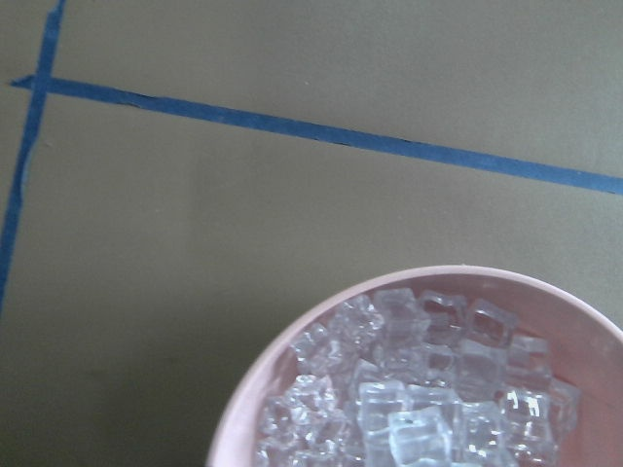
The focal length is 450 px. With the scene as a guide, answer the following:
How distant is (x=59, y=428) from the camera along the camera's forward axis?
28.0 cm

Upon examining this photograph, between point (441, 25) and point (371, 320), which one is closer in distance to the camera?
point (371, 320)

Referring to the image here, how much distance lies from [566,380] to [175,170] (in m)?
0.25

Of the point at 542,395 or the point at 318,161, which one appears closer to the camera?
the point at 542,395

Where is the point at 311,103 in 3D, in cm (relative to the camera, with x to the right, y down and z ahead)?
(0.0, -8.0, 28.1)

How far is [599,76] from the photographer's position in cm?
28.1

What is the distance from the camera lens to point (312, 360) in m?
0.23

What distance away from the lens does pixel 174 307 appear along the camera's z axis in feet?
0.92

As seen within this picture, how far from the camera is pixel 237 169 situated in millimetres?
281

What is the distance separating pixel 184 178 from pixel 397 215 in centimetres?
13.5

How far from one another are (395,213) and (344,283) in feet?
0.18

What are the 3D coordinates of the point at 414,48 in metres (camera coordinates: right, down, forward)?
(0.063, -0.115, 0.281)

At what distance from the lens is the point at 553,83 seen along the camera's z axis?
0.28 m

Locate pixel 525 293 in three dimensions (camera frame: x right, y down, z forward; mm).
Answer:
(93, 27, 196)

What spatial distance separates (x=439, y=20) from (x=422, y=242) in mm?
139

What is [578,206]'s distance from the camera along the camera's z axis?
0.28m

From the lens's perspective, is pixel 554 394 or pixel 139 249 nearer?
pixel 554 394

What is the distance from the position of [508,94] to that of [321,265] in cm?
15.8

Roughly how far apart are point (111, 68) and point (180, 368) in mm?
192

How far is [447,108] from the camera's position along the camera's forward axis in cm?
28.1

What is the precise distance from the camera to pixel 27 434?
280 millimetres
